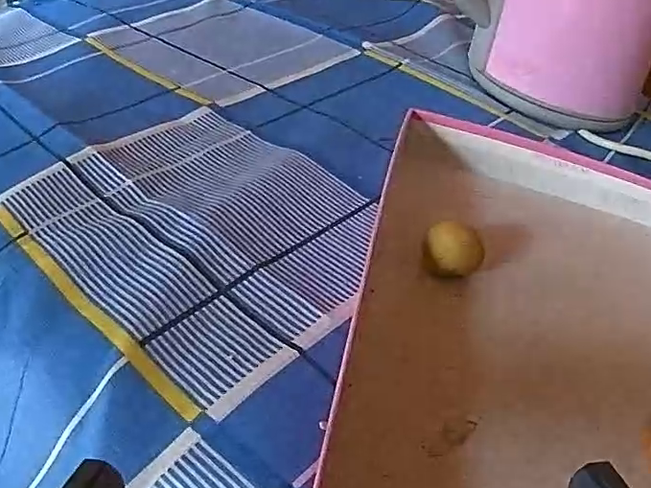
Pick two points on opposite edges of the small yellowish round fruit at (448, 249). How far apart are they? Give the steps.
Actual span ≈ 2.5 cm
Opposite edges: (425, 249), (483, 249)
Span in pixels = 483 - 425 = 58 px
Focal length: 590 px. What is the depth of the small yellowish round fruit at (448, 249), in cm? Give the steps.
Depth = focal length · actual span / span in pixels = 590 · 2.5 / 58 = 25.4 cm
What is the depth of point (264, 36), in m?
0.441
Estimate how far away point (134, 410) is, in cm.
19.2
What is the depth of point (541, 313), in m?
0.252
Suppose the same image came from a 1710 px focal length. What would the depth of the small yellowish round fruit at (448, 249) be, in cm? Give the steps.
Depth = focal length · actual span / span in pixels = 1710 · 2.5 / 58 = 73.7 cm
